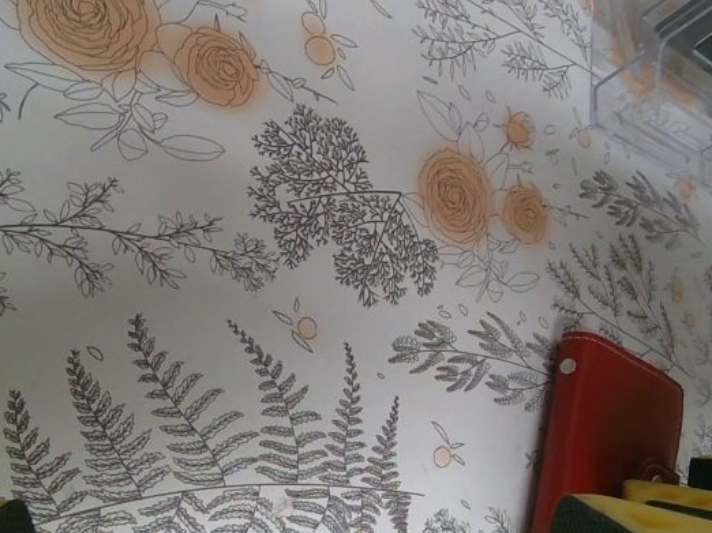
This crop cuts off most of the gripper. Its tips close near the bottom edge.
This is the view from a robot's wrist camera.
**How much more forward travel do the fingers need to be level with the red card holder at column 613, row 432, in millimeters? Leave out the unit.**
110

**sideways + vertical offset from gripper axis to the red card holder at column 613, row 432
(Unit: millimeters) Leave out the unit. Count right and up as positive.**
(137, -63)

